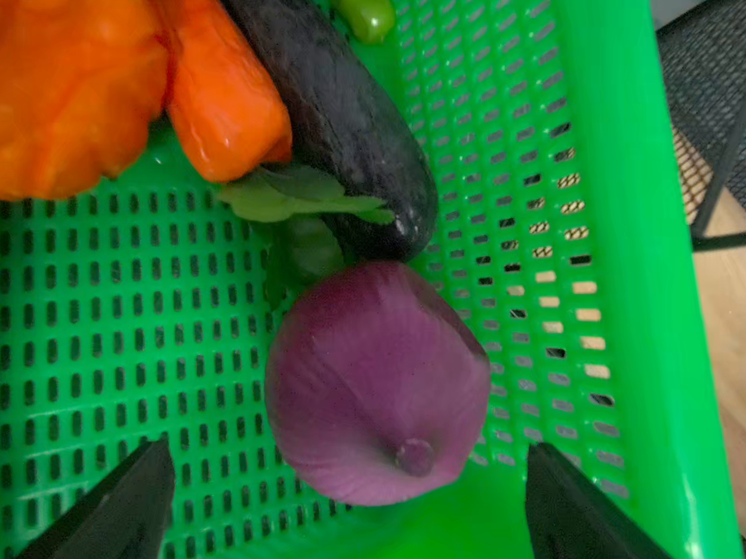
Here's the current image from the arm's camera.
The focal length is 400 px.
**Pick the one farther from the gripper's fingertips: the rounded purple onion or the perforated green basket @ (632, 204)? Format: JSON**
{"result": "perforated green basket"}

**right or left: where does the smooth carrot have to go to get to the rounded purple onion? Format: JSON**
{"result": "right"}

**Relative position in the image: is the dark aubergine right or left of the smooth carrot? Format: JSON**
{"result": "right"}

